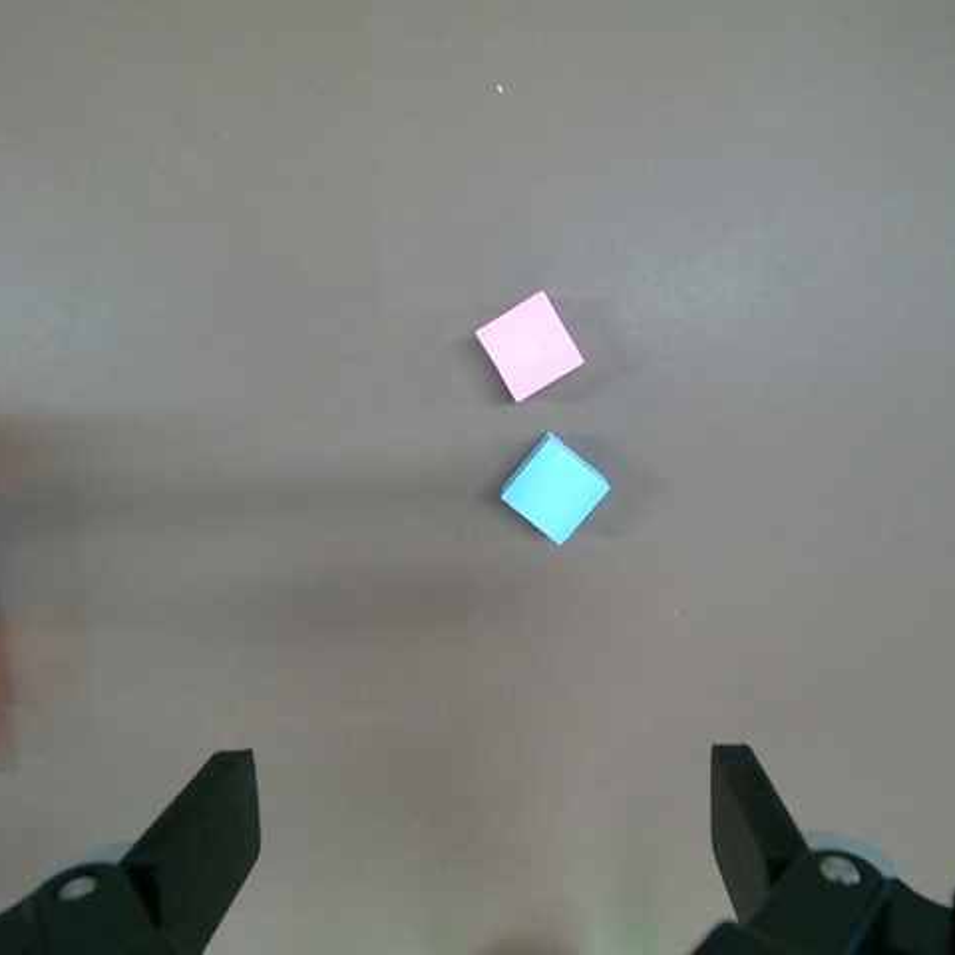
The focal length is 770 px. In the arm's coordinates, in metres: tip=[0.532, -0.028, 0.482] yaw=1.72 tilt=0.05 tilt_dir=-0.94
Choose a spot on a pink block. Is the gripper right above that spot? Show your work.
Pink block: at (528, 343)
Going straight down, the gripper lands at: (539, 482)
Gap right in the image ≈ -0.006 m
Gap up in the image ≈ 0.104 m
Image right, in the arm's axes = (cos(yaw), sin(yaw)) = (cos(1.72), sin(1.72)) = (-0.149, 0.989)
Image up, in the arm's axes = (-sin(yaw), cos(yaw)) = (-0.989, -0.149)
Move = gap right × image right + gap up × image up = -0.006 × (-0.149, 0.989) + 0.104 × (-0.989, -0.149) = (-0.102, -0.021) m
Target = tip + move = (0.532, -0.028) + (-0.102, -0.021) = (0.430, -0.049) m
Length of the move = √((-0.102)² + (-0.021)²) = 0.104 m
Lined up (within 0.02 m)? 0.104 ≥ 0.02, so no
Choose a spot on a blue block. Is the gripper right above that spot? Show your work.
Blue block: at (556, 488)
Going straight down, the gripper lands at: (539, 482)
Gap right in the image ≈ 0.013 m
Gap up in the image ≈ -0.005 m
Image right, in the arm's axes = (cos(yaw), sin(yaw)) = (cos(1.72), sin(1.72)) = (-0.149, 0.989)
Image up, in the arm's axes = (-sin(yaw), cos(yaw)) = (-0.989, -0.149)
Move = gap right × image right + gap up × image up = 0.013 × (-0.149, 0.989) + (-0.005) × (-0.989, -0.149) = (0.003, 0.014) m
Target = tip + move = (0.532, -0.028) + (0.003, 0.014) = (0.535, -0.014) m
Length of the move = √(0.003² + 0.014²) = 0.014 m
Lined up (within 0.02 m)? 0.014 < 0.02, so yes
